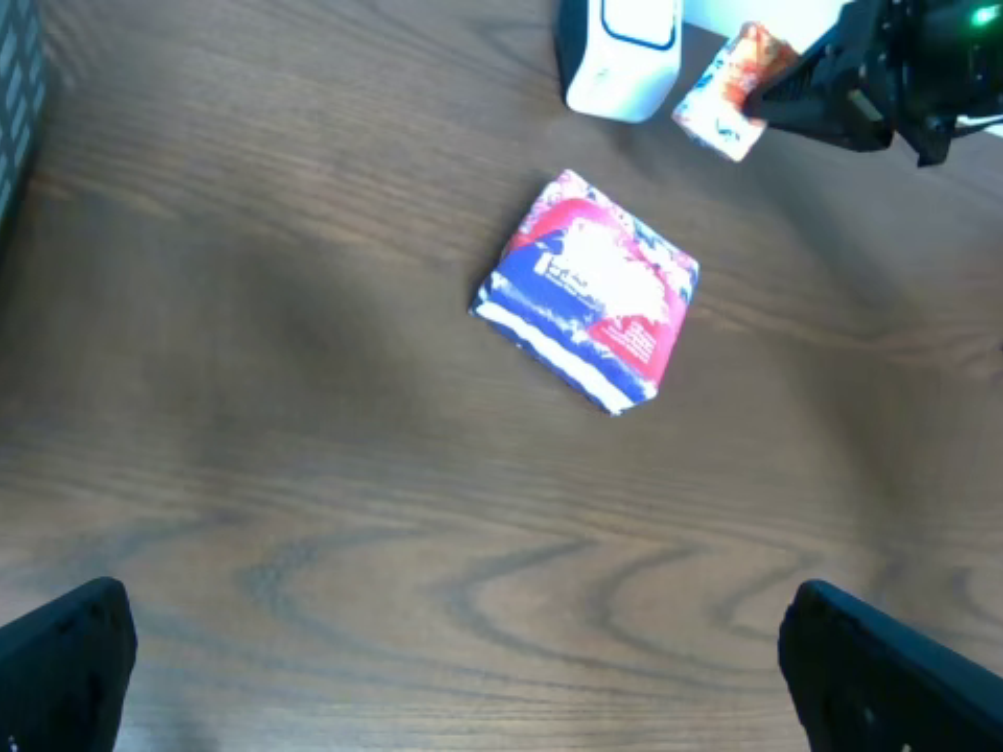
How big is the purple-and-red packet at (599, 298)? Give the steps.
Actual size ≈ 13.6 cm
Opposite edges: (515, 236), (672, 351)
Size in pixels = √((672 - 515)² + (351 - 236)²) = 195 px
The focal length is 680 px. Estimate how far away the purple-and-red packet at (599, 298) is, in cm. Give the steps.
Distance from the camera = focal length × actual size / size in pixels = 680 × 13.6 / 195 = 47.4 cm
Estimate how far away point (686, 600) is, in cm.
46.1
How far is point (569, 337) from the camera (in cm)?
45.4
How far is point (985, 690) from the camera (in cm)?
6.3
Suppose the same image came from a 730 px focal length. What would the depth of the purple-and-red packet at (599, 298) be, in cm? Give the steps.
Distance from the camera = focal length × actual size / size in pixels = 730 × 13.6 / 195 = 50.9 cm
